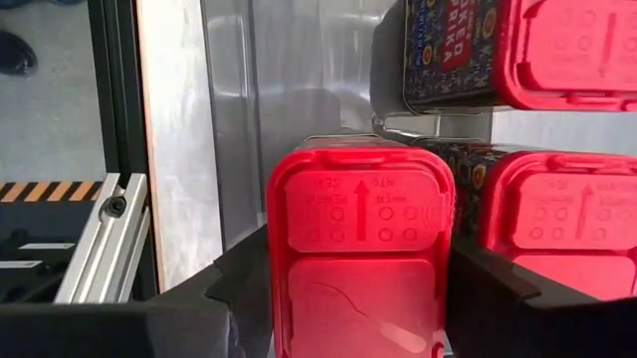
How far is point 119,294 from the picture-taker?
144 millimetres

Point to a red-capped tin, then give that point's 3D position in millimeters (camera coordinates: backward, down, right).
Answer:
(360,239), at (-78, 14, 9)

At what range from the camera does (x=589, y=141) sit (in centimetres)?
17.4

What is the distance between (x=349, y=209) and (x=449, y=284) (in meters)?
0.035

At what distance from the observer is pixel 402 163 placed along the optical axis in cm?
7.6

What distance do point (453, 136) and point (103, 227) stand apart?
175 mm

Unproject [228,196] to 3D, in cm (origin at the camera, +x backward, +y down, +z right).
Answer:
(-16.4, 0.8, -4.8)

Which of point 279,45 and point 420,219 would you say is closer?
point 420,219

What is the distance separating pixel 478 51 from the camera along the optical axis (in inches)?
3.72

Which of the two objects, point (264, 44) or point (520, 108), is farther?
point (264, 44)

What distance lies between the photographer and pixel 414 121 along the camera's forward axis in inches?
6.56

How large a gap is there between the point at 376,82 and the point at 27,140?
1189 mm

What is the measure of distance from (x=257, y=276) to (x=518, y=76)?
0.269 ft

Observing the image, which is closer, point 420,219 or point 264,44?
point 420,219

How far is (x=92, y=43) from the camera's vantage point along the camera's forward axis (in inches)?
5.96

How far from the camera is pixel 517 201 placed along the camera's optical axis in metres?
0.087

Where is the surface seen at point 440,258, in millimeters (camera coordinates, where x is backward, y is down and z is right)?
(-80, 19, 29)

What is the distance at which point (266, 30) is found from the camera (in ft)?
0.491

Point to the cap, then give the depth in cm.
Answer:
(279,297), 8.2 cm
